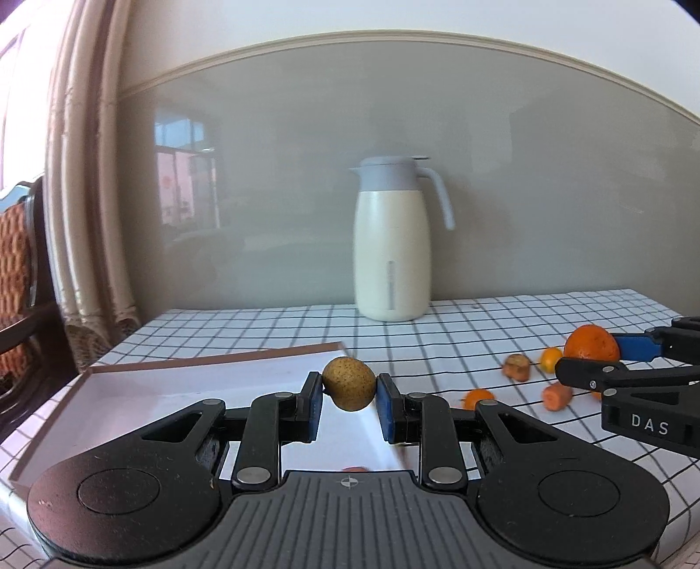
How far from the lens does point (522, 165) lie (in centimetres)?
57.5

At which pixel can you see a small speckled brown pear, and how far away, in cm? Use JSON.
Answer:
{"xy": [349, 383], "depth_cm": 14.3}

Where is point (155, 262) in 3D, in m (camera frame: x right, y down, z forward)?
(-0.452, -0.093, 0.663)

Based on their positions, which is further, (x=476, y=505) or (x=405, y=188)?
(x=405, y=188)

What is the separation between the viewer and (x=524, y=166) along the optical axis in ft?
1.888

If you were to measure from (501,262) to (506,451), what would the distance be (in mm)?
649

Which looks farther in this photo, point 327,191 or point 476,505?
point 327,191

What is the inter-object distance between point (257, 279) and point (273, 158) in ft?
0.830

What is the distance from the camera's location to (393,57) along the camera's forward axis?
0.522 meters

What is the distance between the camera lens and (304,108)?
0.563 metres

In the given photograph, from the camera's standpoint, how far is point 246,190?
615 millimetres

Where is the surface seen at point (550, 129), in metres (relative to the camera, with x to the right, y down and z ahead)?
(0.440, -0.379, 0.544)

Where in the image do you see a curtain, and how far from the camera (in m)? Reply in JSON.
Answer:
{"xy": [88, 210], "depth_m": 0.524}

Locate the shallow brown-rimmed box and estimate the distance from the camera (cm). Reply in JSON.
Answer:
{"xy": [211, 381], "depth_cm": 35.7}

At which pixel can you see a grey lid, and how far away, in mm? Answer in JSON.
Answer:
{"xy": [388, 161], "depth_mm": 487}

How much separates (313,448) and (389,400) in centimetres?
19.6

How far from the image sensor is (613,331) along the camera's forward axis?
1.424ft

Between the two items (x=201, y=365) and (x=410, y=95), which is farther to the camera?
(x=410, y=95)

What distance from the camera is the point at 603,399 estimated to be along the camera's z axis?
0.116 metres

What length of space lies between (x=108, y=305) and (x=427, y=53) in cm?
88.4

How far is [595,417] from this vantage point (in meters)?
0.260
